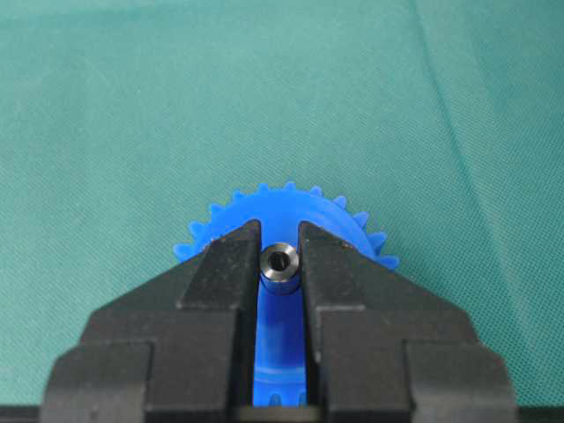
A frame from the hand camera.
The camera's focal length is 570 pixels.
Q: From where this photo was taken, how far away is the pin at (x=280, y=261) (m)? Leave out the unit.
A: 0.150
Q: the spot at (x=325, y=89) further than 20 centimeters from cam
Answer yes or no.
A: Yes
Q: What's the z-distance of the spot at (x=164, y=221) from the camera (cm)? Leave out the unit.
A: 23.4
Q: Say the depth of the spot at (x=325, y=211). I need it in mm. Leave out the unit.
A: 183
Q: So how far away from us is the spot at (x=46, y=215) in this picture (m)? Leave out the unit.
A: 0.236
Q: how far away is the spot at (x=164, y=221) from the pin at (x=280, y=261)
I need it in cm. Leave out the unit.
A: 9.6
